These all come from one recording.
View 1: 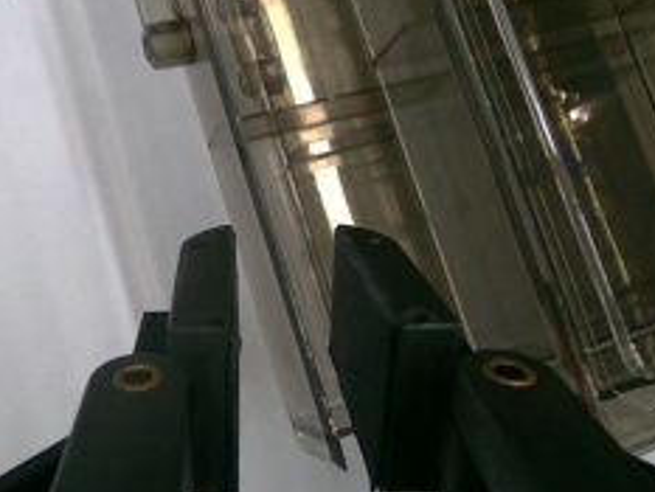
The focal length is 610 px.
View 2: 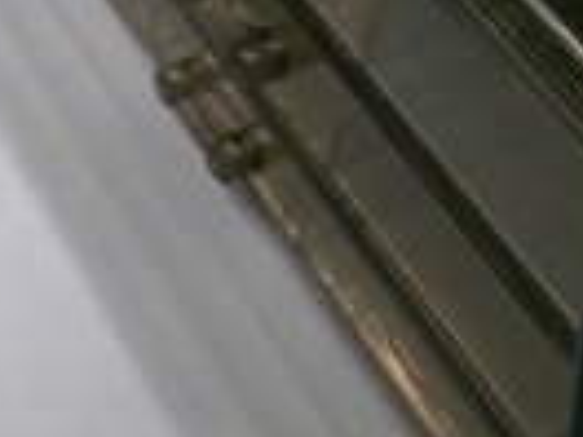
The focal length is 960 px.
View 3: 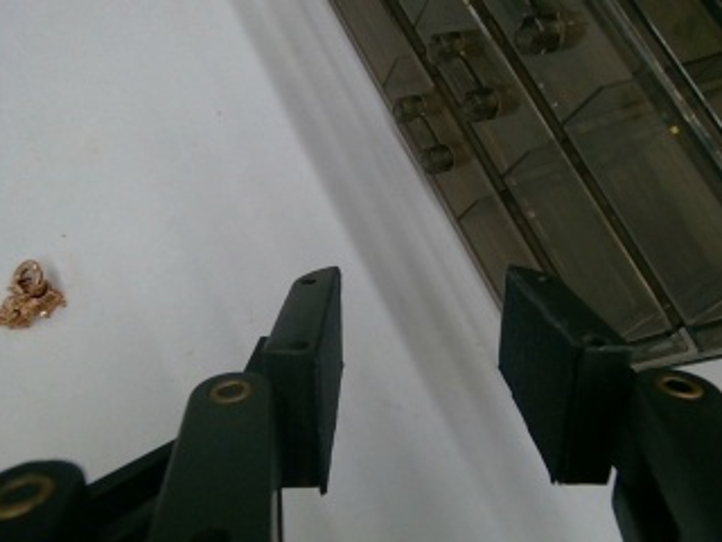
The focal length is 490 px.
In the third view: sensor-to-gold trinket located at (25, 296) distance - 15.6 centimetres
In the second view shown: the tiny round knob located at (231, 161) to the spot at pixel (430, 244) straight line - 6.1 centimetres
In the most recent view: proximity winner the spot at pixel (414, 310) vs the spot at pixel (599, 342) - the spot at pixel (599, 342)
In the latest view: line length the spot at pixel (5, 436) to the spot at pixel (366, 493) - 11.0 centimetres
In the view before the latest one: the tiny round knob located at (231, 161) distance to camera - 22.8 centimetres
